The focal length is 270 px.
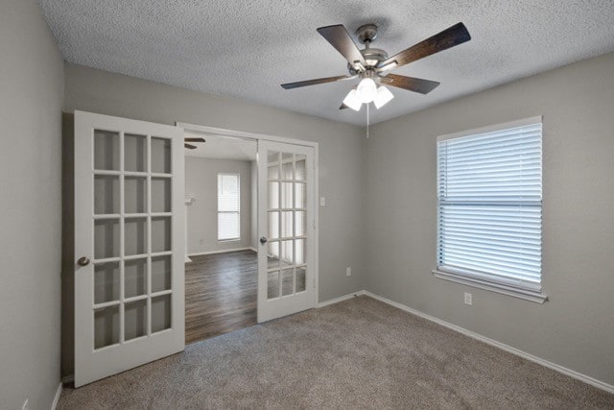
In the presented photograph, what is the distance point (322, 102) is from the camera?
303cm

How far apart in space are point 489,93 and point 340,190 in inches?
76.6

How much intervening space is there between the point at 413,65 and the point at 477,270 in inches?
82.3

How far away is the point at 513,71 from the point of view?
228cm

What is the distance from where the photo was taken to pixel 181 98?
2.61m

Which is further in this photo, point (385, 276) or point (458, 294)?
point (385, 276)

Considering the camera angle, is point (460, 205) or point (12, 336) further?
point (460, 205)

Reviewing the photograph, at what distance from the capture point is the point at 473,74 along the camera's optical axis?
2.34 m

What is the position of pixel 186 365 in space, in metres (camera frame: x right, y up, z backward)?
(-1.03, -1.37, -2.32)

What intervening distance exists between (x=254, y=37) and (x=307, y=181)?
1.85 metres

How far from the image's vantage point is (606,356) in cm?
202

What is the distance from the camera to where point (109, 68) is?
2.22 metres

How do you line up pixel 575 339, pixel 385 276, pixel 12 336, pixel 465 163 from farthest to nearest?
pixel 385 276 > pixel 465 163 > pixel 575 339 > pixel 12 336

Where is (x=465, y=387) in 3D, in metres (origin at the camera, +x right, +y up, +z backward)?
(1.19, -1.36, -2.03)

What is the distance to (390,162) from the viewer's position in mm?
3602

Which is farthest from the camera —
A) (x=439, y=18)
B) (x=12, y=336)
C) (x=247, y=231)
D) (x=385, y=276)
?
(x=247, y=231)

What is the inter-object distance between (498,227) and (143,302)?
3.33 meters

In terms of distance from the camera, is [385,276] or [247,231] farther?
[247,231]

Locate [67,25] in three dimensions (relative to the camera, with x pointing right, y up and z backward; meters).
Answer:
(-1.50, 1.12, -1.70)

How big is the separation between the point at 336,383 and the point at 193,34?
269 cm

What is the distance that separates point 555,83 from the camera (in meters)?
2.24

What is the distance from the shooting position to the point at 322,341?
106 inches

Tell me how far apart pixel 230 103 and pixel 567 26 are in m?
2.71
